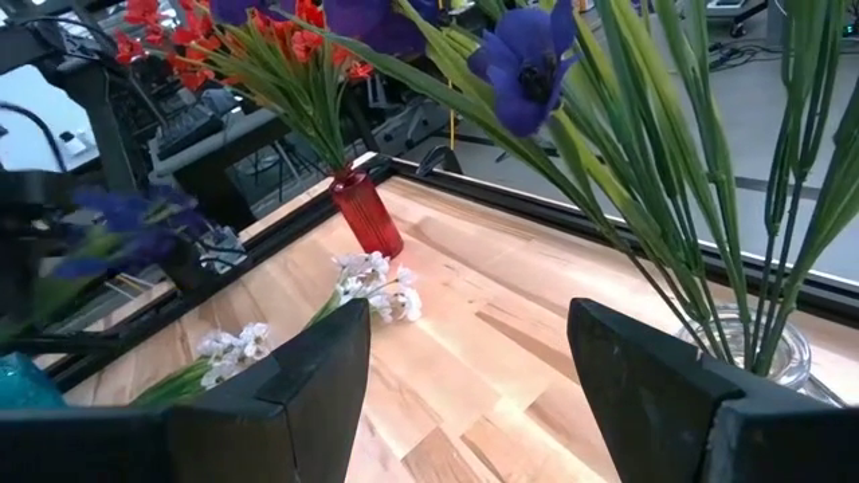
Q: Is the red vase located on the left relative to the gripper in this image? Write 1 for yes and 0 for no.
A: 1
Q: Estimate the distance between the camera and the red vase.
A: Approximately 524 millimetres
